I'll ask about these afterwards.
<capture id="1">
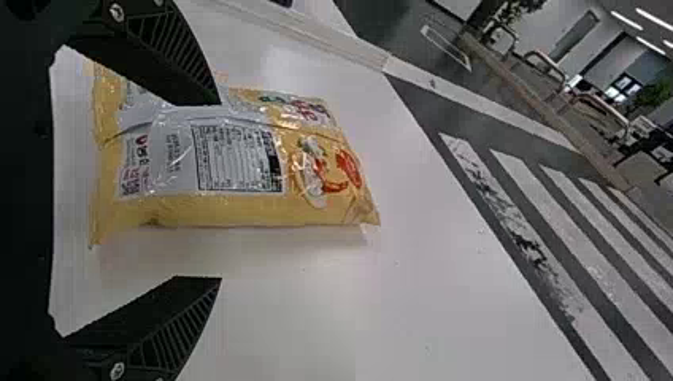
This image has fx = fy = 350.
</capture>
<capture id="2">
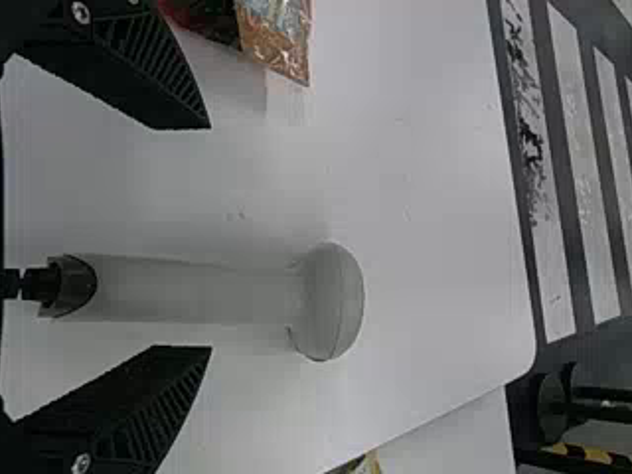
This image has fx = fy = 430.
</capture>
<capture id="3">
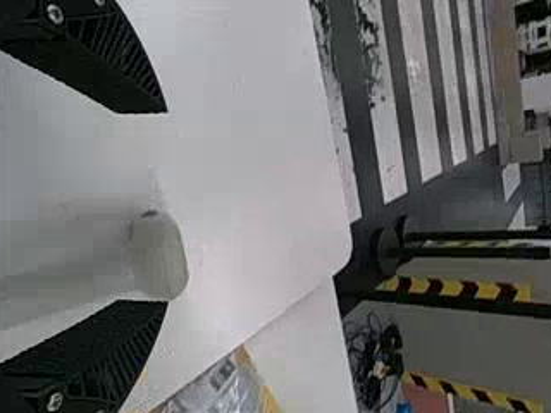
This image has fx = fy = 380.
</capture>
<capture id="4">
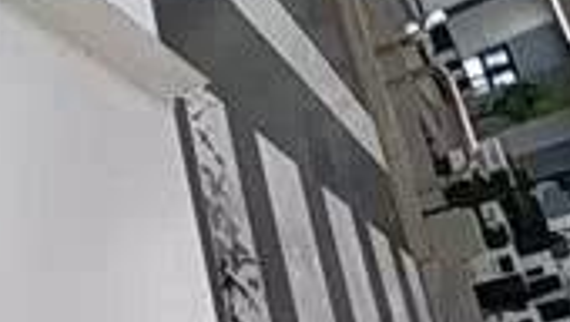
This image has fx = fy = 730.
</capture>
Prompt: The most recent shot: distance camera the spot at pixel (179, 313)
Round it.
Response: 23 in

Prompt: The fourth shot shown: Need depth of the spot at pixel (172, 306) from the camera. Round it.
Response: 23 in

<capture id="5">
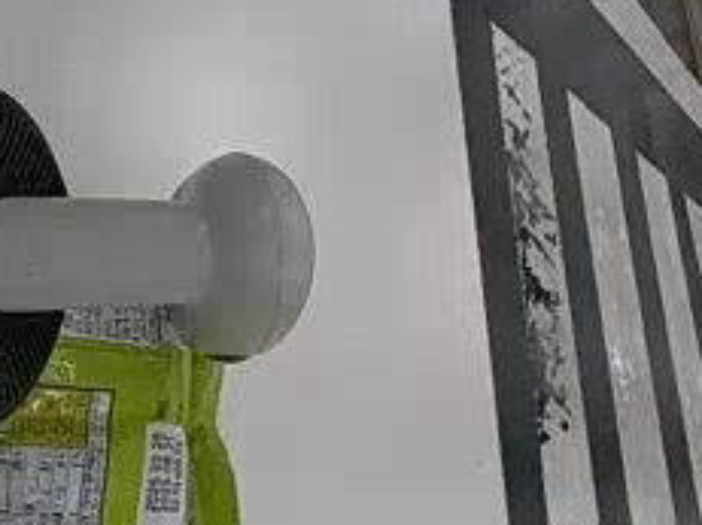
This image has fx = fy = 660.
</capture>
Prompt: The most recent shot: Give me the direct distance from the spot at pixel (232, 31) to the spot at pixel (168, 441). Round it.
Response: 10 in

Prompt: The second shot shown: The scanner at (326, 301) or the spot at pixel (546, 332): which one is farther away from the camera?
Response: the spot at pixel (546, 332)

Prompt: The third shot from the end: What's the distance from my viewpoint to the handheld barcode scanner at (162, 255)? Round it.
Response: 10 in

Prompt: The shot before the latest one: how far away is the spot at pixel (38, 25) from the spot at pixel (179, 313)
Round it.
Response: 10 in

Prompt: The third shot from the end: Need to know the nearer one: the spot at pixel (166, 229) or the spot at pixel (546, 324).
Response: the spot at pixel (166, 229)

